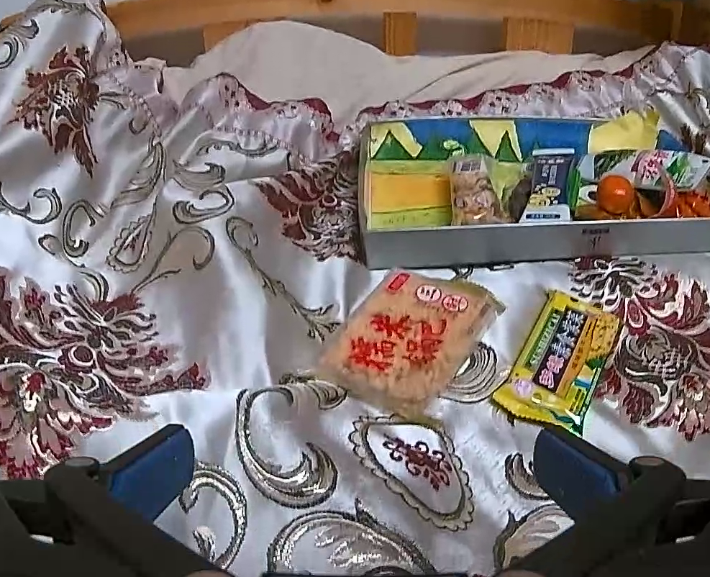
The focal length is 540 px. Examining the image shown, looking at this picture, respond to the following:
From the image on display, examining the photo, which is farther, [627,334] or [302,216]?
[302,216]

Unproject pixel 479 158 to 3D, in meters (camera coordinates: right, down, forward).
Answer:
(0.118, -0.124, 0.488)

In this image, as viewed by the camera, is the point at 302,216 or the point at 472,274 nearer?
the point at 472,274

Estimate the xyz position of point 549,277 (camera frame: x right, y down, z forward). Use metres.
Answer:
(0.145, -0.009, 0.379)

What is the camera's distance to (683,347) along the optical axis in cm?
32.7

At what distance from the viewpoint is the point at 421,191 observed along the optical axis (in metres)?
0.515

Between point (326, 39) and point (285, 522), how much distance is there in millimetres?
632

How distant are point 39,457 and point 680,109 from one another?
29.31 inches

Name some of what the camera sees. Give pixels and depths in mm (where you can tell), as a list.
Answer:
- satin bedspread [73, 247]
- dark blue sachet [549, 190]: 439 mm
- shallow grey metal tray [555, 240]: 395 mm

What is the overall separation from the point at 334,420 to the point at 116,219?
290 millimetres

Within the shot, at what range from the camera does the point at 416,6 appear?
693mm

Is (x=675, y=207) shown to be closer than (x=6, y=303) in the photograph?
No

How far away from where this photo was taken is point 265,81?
0.614 m

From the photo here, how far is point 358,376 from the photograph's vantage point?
0.293 metres

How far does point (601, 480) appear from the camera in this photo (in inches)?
3.86

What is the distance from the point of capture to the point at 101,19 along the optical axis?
52.7 cm

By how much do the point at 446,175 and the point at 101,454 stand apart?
1.430 feet

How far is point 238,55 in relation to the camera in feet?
2.064
